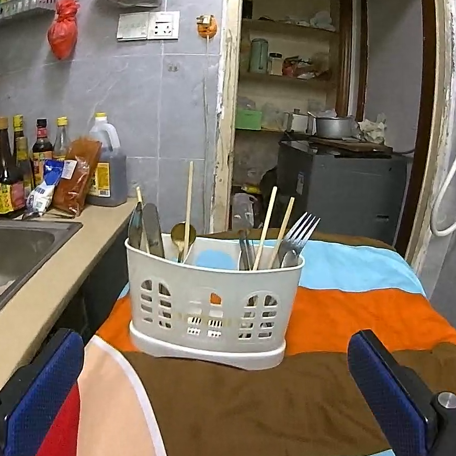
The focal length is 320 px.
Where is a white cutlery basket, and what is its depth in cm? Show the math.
Location: (187, 309)
Edges: (129, 288), (291, 311)
Size in pixels = √((291 - 129)² + (311 - 288)²) = 164 px
True size ≈ 17.4 cm
Distance = focal length · true size / size in pixels = 320 · 17.4 / 164 = 34.0 cm
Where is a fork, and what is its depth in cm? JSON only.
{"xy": [300, 231], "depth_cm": 34.8}
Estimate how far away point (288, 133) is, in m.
1.958
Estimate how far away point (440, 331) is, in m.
0.395
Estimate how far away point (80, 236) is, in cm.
64.8
